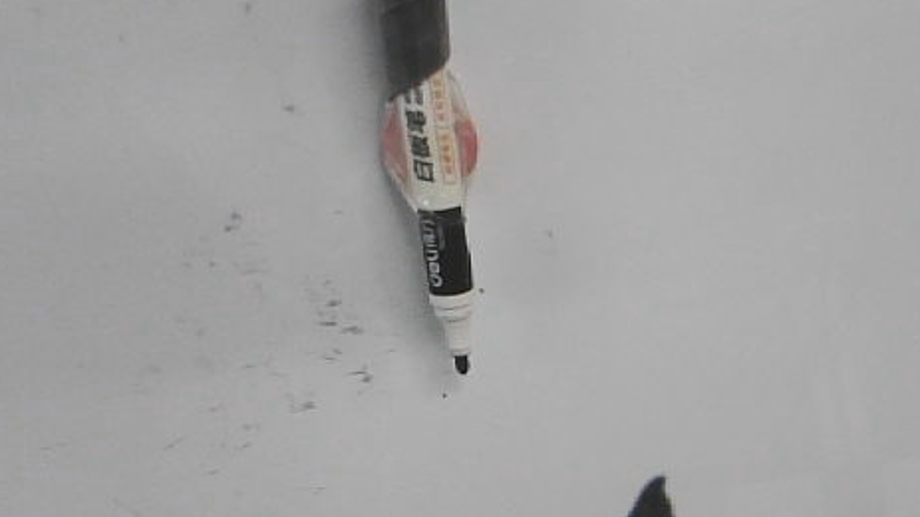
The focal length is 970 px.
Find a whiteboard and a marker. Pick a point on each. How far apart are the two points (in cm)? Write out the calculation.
Whiteboard: pixel (849, 241), depth ≈ 34.5 cm
Marker: pixel (430, 134), depth ≈ 28.4 cm
Offset in the image plane ≈ 13.9 cm
Depth offset = 34.5 - 28.4 = 6.1 cm
Distance = √(offset in the image plane² + depth offset²) = √(13.9² + 6.1²) = 15.2 cm
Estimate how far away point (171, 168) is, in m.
0.30
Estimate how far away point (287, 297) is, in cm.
32.3
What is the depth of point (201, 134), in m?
0.30
